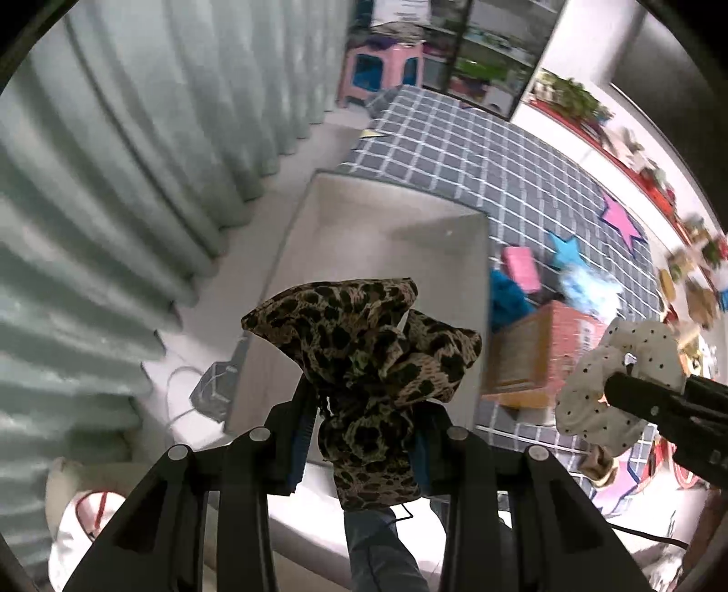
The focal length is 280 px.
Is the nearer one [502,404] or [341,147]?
[502,404]

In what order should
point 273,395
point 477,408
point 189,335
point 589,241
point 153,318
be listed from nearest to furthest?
point 477,408
point 273,395
point 589,241
point 153,318
point 189,335

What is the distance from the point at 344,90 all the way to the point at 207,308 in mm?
1309

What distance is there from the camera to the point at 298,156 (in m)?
1.118

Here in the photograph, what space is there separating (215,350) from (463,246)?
82.4 cm

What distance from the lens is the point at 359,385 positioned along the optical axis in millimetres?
86

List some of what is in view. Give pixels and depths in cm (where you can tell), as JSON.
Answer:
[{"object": "green pleated curtain", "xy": [114, 182]}, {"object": "leopard-print scrunchie", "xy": [364, 364], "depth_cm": 8.4}, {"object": "white rectangular box", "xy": [387, 237], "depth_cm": 36.4}]

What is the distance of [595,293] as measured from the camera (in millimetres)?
283

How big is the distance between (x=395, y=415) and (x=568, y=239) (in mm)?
532

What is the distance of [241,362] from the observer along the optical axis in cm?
20.7

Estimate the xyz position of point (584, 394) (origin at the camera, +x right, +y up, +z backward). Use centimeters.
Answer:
(12.5, -4.6, -11.1)

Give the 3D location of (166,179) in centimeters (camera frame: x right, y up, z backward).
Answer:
(-48.7, 33.5, -53.3)

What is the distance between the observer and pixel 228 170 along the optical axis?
0.755 meters

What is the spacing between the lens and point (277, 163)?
3.429 feet

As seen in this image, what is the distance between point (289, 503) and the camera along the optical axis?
27.45 inches

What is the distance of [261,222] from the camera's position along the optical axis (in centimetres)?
100.0

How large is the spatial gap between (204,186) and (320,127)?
76.9 cm

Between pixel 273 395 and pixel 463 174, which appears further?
pixel 463 174
